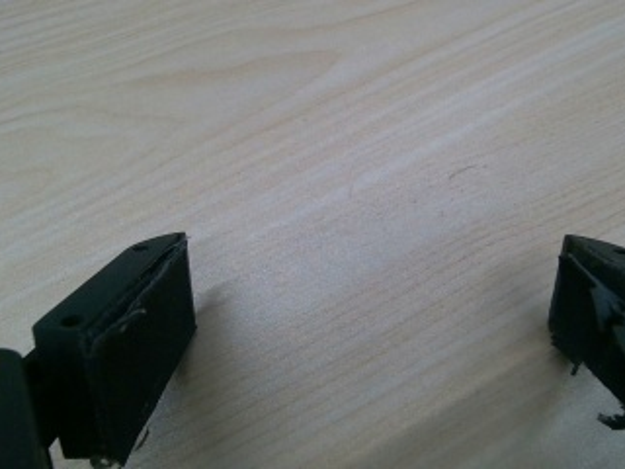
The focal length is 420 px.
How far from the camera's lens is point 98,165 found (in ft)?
0.40

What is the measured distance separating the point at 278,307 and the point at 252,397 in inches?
0.81

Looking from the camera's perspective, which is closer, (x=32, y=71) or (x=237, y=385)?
(x=237, y=385)

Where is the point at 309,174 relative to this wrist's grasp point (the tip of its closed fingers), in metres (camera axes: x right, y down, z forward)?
(-0.017, -0.023, 0.006)

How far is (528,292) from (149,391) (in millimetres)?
85

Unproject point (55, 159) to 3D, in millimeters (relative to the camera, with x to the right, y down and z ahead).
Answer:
(-74, -22, 125)

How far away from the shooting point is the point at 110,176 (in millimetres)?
121

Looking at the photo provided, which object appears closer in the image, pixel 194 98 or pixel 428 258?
pixel 428 258

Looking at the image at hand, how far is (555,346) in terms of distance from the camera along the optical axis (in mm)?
93

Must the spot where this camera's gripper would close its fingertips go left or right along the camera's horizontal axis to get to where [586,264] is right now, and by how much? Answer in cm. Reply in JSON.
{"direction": "right", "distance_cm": 3.3}

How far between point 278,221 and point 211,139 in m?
0.04

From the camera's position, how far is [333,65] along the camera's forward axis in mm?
137

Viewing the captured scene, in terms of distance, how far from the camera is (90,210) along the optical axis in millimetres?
116

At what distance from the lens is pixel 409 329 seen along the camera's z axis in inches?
3.81

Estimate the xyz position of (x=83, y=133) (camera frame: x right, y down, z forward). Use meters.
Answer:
(-0.068, -0.030, 0.129)

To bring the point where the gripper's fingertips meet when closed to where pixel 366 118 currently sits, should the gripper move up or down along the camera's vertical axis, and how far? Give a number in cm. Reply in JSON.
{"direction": "up", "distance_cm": 4.1}

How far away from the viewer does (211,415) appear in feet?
0.30

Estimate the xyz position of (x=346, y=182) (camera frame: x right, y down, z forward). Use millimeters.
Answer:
(10, -14, 116)

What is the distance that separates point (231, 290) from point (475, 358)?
0.06 metres

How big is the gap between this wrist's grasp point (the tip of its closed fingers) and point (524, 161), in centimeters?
5.2

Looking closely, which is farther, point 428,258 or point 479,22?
point 479,22

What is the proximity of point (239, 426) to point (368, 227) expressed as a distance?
55mm

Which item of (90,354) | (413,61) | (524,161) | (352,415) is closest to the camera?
(90,354)

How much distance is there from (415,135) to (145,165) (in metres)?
0.08

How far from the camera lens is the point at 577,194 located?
11.1 cm

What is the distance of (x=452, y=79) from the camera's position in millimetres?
132

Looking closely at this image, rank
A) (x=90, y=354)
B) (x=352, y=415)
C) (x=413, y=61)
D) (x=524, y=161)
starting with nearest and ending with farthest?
(x=90, y=354), (x=352, y=415), (x=524, y=161), (x=413, y=61)
